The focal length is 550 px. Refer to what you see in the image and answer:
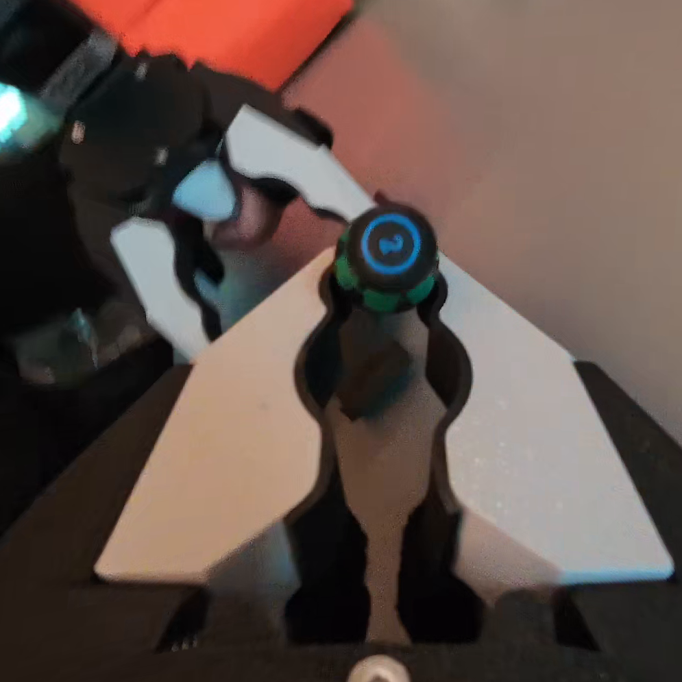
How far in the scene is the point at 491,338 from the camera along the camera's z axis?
9.8 centimetres

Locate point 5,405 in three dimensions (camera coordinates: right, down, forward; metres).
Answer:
(-0.230, 0.043, 0.413)

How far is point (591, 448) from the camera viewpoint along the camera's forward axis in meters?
0.076

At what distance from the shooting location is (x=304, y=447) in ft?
0.265

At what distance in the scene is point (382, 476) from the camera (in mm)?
201

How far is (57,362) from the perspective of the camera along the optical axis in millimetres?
2591

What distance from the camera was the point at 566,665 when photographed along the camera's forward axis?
0.168 ft

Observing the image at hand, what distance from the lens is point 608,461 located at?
7.4cm

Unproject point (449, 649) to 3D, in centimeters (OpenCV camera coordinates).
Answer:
(1.1, 2.9, 5.4)

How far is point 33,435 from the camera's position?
390 mm

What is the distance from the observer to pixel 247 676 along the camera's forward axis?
5.3cm
